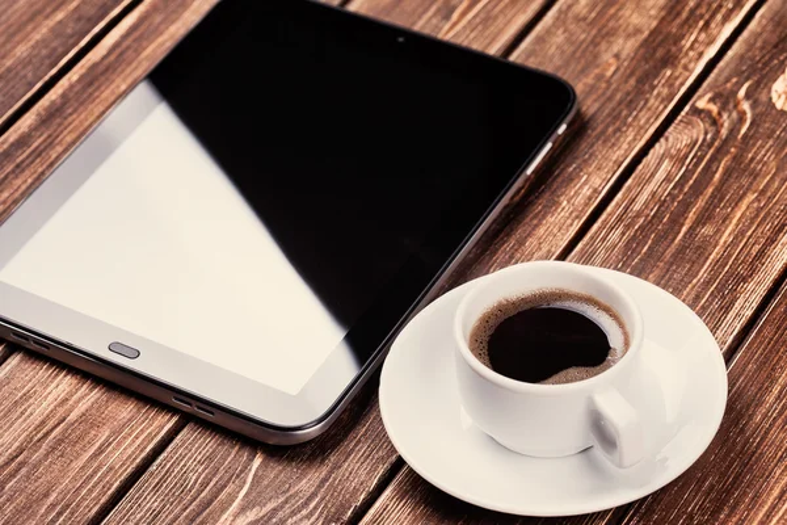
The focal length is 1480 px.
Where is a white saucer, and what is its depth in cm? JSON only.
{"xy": [569, 477], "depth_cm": 57.4}
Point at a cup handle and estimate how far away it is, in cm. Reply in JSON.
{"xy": [617, 428], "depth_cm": 54.3}
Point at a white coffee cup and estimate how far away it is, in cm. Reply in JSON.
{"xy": [554, 403], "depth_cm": 54.9}
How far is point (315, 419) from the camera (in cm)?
60.3
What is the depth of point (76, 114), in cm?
76.3
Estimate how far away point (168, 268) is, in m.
0.657
